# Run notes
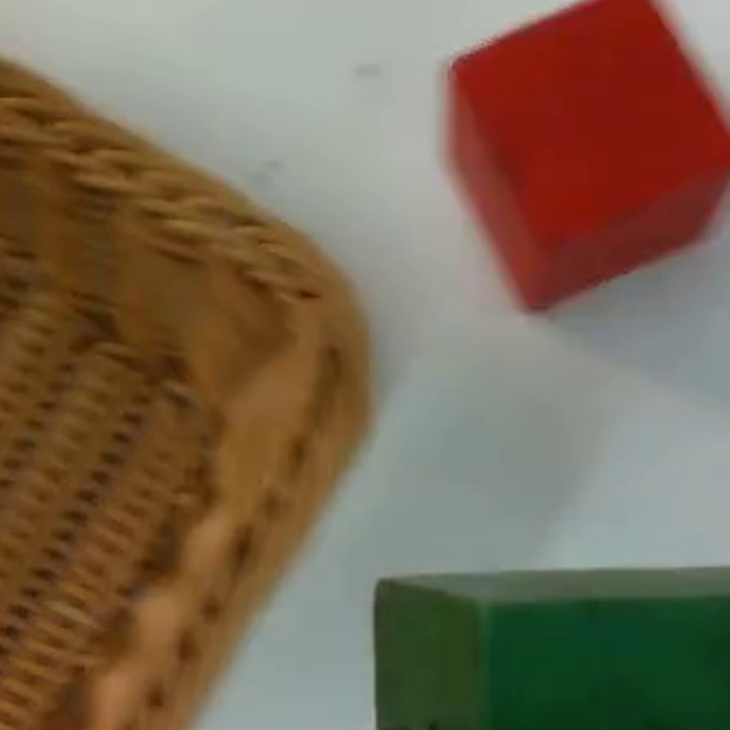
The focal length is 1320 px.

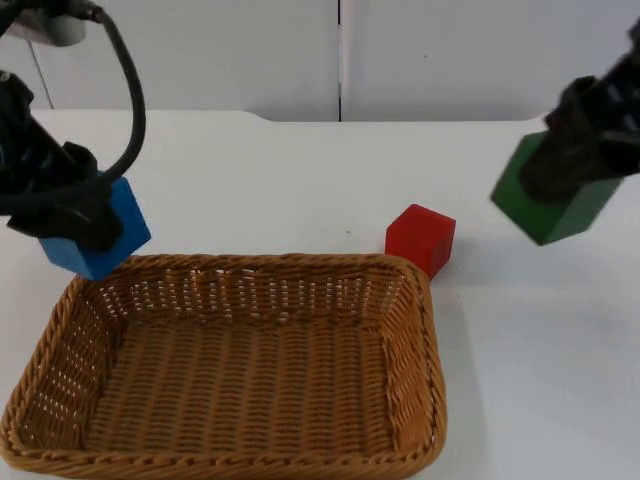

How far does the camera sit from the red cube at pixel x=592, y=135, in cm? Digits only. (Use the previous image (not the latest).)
28.6
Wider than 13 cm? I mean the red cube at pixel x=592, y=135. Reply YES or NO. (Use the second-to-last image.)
NO
